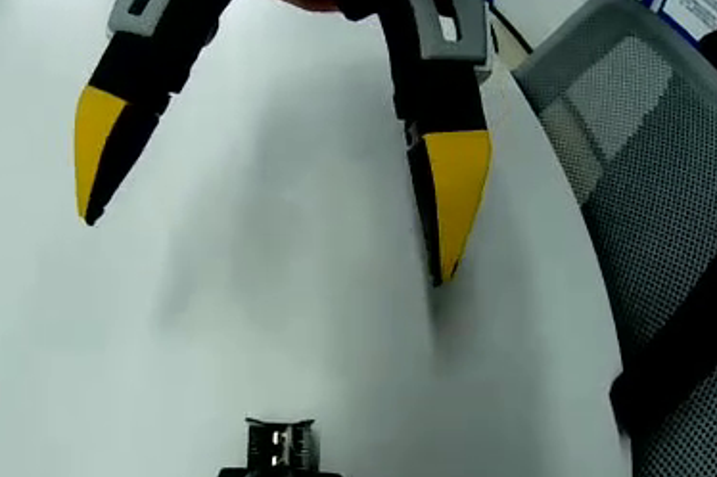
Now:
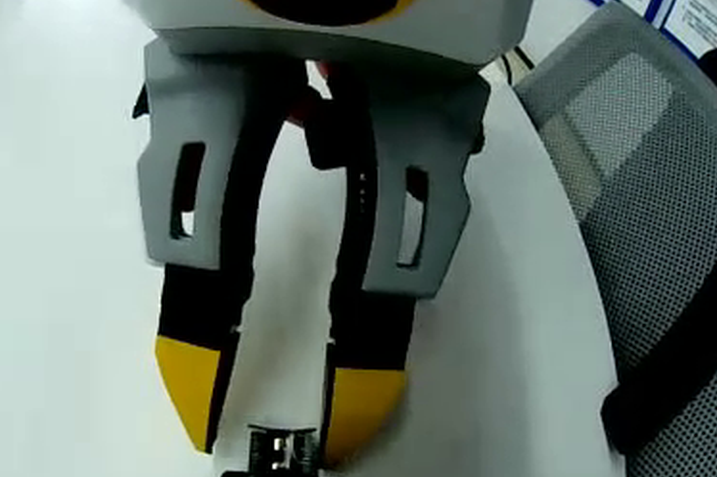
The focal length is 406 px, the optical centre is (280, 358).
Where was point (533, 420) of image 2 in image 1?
[539, 407]
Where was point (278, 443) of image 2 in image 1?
[277, 437]
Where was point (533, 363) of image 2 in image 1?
[538, 348]
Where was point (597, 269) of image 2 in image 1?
[600, 253]
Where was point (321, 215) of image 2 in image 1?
[318, 202]
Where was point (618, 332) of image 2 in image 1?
[621, 318]
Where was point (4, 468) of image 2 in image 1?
[5, 466]
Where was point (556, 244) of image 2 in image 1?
[559, 227]
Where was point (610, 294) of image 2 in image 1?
[614, 278]
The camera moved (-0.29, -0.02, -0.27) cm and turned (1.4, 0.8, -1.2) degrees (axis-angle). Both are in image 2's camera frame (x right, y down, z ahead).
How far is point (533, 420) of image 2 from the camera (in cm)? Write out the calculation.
Same point in image 1: (539, 407)
Lens distortion: too large to triangulate
Depth by eye ~ 17.8 cm
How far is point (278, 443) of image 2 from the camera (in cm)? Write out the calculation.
Same point in image 1: (277, 437)
Lens distortion: small
With the camera's turn undone = (277, 437) rotated by (-1.4, -0.8, 1.2) degrees = (270, 447)
Shift in x = 270 - 278 = -8 px, too small to triangulate
Depth by eye ~ 16.6 cm
